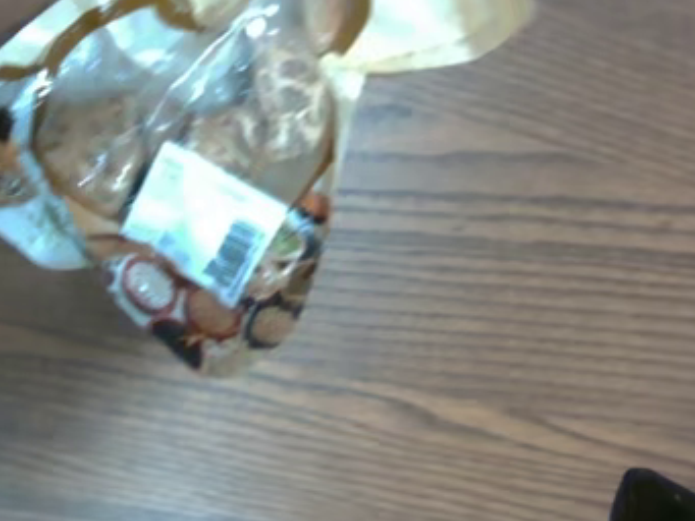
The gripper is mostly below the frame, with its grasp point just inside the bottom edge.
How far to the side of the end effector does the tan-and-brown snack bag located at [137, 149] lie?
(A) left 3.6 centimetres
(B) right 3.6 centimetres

(A) left 3.6 centimetres

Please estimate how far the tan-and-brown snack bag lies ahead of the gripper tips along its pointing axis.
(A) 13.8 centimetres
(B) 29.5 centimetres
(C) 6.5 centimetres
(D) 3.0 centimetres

(A) 13.8 centimetres

